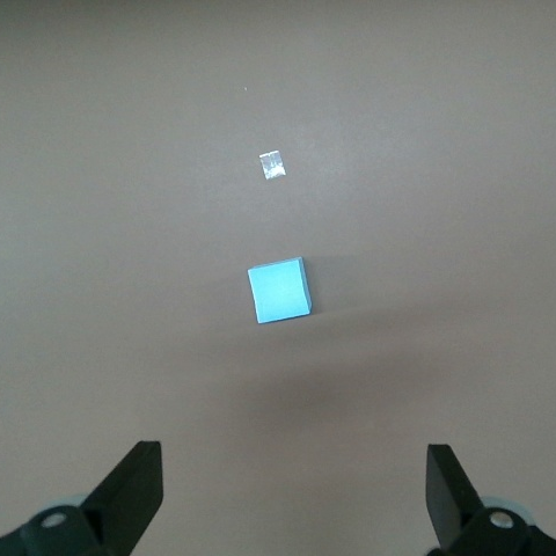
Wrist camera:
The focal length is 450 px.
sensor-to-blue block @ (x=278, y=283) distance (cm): 51.0
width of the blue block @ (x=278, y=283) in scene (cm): 6.1
